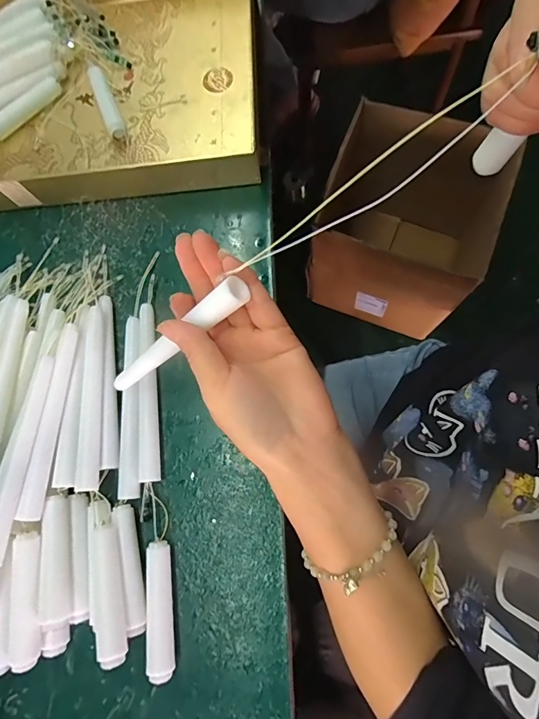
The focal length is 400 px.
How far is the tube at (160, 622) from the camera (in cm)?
30.1
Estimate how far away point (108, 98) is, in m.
0.39
